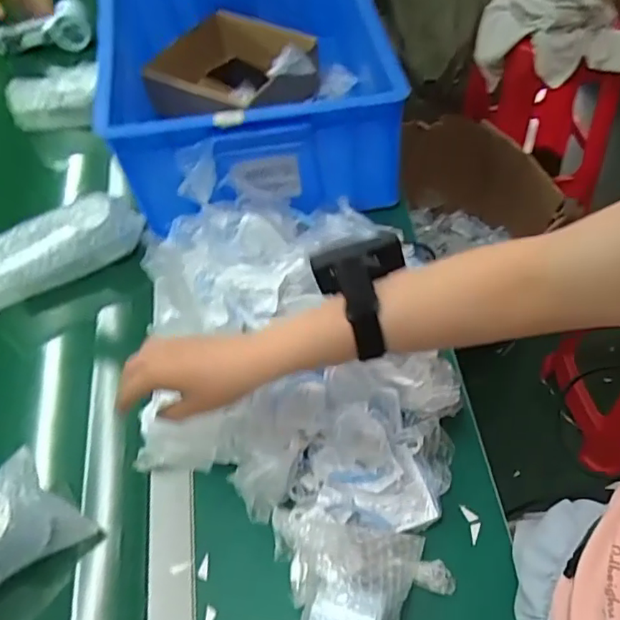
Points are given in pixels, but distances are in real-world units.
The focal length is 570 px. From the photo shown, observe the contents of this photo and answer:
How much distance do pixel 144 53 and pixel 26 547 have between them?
32.59 inches

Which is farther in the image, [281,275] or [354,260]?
[281,275]

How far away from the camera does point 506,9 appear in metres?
1.398

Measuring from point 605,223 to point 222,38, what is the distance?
0.849 m

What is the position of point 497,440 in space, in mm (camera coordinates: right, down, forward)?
(450, 312, 1274)

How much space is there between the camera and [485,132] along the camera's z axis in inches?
56.20

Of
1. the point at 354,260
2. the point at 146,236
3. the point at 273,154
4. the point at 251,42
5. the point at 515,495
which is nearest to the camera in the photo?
the point at 354,260

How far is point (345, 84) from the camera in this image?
905 mm

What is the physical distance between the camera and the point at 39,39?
1097 millimetres

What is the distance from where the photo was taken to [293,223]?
0.743 meters

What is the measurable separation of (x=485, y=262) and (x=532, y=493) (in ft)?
3.532

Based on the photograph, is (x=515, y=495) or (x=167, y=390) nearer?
(x=167, y=390)

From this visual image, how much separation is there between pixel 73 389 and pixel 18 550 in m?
0.428

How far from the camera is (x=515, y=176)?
60.52 inches

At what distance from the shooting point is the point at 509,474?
4.169 feet

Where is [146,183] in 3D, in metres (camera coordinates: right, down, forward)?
(-0.186, -0.141, 0.731)

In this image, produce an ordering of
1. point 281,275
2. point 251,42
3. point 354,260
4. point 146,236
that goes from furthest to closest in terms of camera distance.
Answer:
point 251,42 > point 146,236 > point 281,275 > point 354,260

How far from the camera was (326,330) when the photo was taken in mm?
410

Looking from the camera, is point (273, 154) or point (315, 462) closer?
point (315, 462)

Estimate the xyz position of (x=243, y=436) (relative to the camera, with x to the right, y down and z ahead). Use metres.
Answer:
(-0.057, 0.115, 0.506)

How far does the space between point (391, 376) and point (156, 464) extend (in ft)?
0.823

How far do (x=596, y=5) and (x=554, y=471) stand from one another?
106.9 centimetres

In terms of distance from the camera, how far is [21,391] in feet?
3.709
